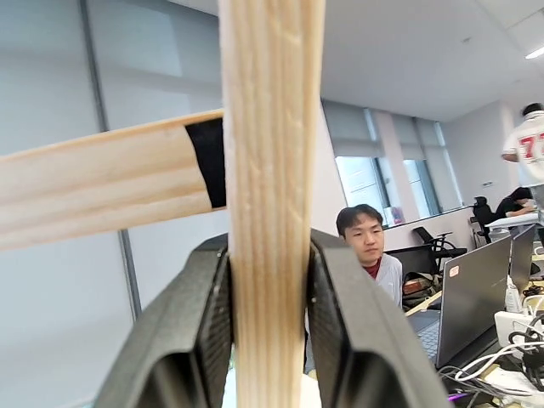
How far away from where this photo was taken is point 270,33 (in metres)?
0.063

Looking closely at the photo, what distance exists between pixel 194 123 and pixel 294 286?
0.068m

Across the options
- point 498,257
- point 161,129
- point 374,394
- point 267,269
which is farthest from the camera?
point 498,257

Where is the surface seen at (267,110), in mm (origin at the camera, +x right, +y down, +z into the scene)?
(-1, -28, 67)

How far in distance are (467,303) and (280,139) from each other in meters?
0.716

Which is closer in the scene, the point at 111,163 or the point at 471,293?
the point at 111,163

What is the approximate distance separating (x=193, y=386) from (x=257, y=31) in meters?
0.083

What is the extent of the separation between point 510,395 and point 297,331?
24.21 inches

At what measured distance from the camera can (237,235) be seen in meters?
0.074

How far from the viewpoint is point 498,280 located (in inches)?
26.45

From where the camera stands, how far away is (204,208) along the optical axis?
0.103 meters

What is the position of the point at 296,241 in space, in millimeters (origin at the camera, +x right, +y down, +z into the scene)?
(7, 7, 74)

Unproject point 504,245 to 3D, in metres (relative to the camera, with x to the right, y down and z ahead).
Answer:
(0.611, 0.070, 0.675)

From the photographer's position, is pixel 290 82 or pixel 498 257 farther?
pixel 498 257

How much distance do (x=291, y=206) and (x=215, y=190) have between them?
0.132ft

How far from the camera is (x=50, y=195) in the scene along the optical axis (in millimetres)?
104

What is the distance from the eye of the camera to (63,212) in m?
0.105

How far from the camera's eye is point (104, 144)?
3.86 inches

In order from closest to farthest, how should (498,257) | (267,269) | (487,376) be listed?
(267,269) < (487,376) < (498,257)

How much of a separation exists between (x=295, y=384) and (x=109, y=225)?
0.311 feet

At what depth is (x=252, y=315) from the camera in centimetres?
8.0

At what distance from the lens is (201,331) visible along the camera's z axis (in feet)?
0.182

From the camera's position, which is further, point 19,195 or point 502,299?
point 502,299
